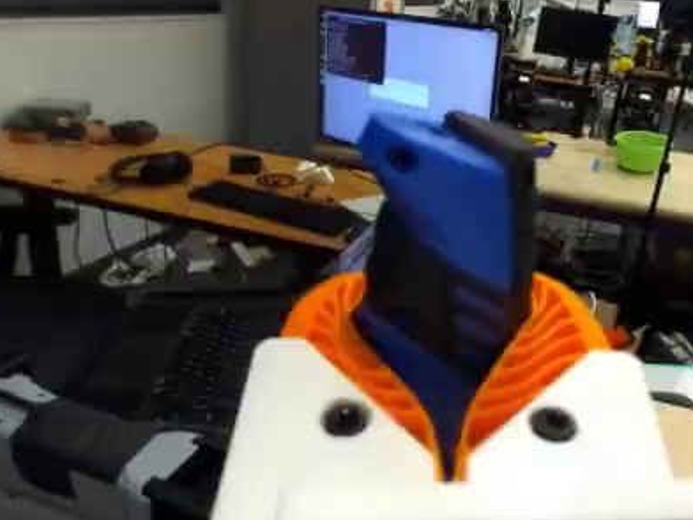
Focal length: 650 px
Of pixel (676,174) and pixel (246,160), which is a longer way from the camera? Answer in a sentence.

I think pixel (676,174).

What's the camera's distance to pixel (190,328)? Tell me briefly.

About 0.98 meters from the camera.

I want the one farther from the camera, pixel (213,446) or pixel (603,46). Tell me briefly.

Pixel (603,46), by depth.

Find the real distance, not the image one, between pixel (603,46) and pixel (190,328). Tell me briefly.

approx 4.60 meters

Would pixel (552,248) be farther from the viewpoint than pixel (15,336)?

Yes.

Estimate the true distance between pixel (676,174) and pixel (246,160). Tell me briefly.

Looks like 1.66 meters.

